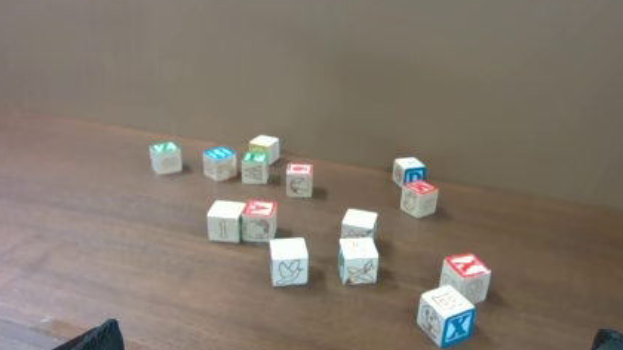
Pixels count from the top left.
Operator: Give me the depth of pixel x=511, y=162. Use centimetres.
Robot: 58.5
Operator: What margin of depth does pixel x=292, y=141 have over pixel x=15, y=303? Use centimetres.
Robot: 28.6
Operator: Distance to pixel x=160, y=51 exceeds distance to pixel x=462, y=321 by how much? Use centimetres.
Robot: 34.9
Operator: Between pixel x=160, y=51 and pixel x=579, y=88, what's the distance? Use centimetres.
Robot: 54.9
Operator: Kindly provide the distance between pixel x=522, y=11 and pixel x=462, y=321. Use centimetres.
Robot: 35.9
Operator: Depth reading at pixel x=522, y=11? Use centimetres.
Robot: 51.5
